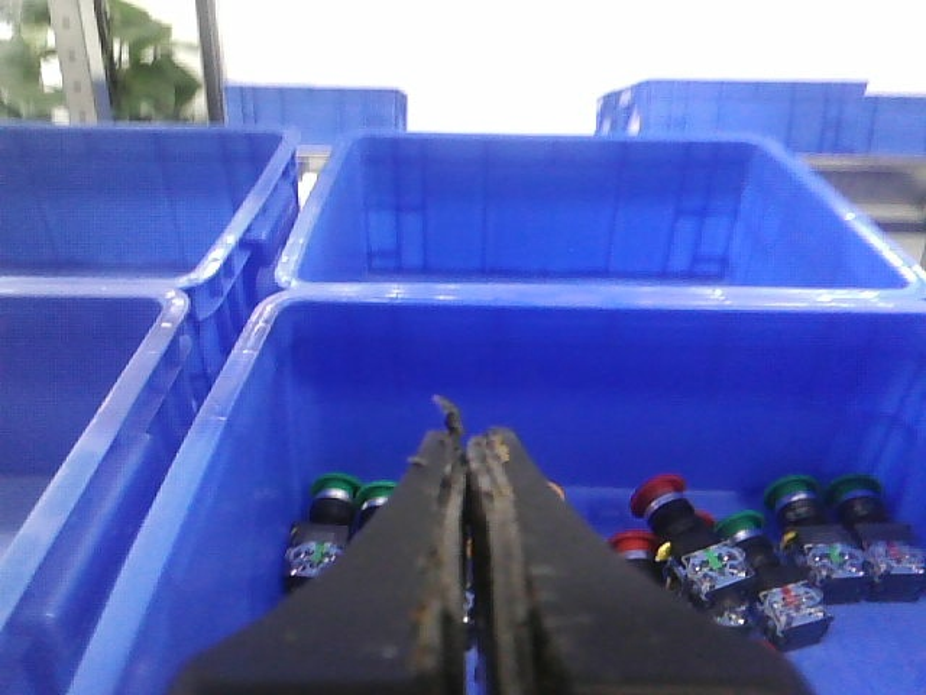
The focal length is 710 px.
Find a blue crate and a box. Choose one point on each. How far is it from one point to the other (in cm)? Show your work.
Blue crate: pixel (102, 411), depth ≈ 34.2 cm
Box: pixel (667, 216), depth ≈ 74.3 cm
Difference in the image plane ≈ 41.4 cm
Depth difference = 74.3 − 34.2 = 40.1 cm
Distance = √(difference in the image plane² + depth difference²) = √(41.4² + 40.1²) = 57.6 cm
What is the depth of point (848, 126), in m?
1.42
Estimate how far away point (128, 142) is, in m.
0.70
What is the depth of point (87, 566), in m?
0.30
